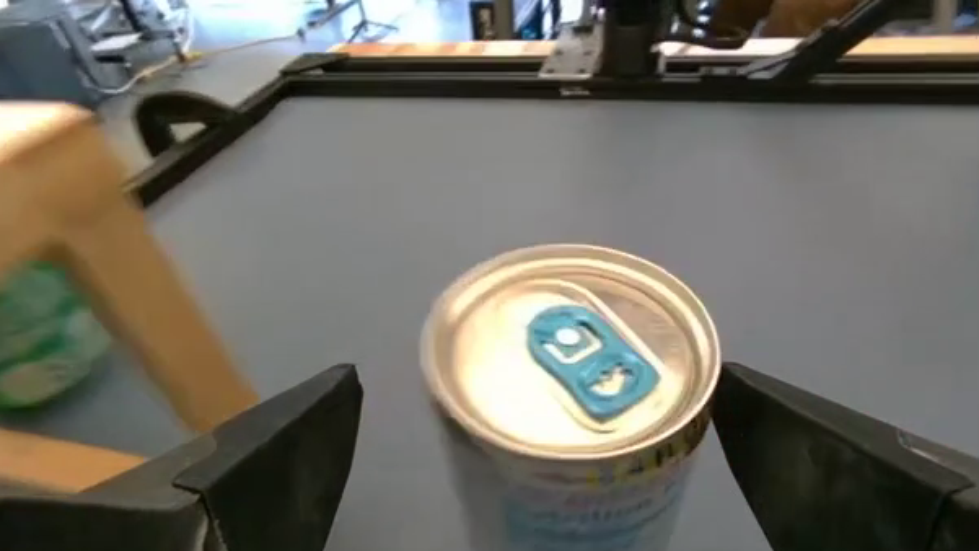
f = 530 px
Operator: Reading the image from left to right, which do you come to first, the silver-blue can at (570, 352) or the green can at (35, 339)?
A: the silver-blue can
B: the green can
Robot: B
Operator: If the silver-blue can at (570, 352) and the green can at (35, 339) swapped places, would the silver-blue can at (570, 352) end up farther from the camera than it is now?
A: no
B: yes
Robot: B
Operator: In the camera's view, which direction should the gripper travel to get farther from the green can at (35, 339), left or right?
A: left
B: right
Robot: B
Operator: If the camera may only move in a straight line, which of the silver-blue can at (570, 352) or the green can at (35, 339) is the shorter trip to bump?
A: the silver-blue can
B: the green can
Robot: A
